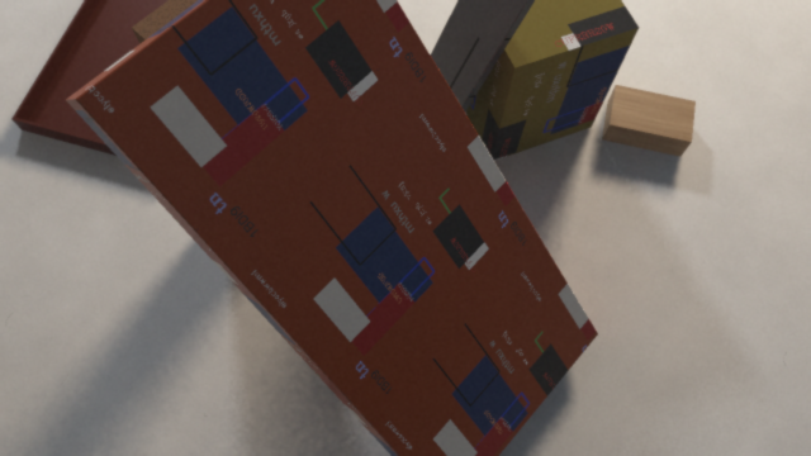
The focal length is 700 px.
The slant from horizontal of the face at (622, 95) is 0°.
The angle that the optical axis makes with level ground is 66°.
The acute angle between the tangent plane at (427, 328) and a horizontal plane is 44°.
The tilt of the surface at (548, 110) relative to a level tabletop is 90°.
